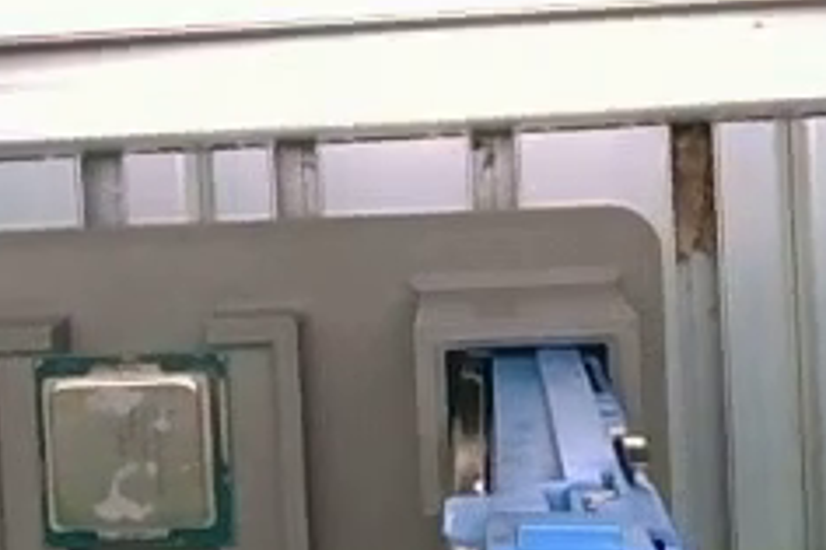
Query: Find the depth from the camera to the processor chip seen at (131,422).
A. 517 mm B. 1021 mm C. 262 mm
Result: C. 262 mm
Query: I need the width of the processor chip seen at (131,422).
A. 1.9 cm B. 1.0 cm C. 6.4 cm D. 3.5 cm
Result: D. 3.5 cm
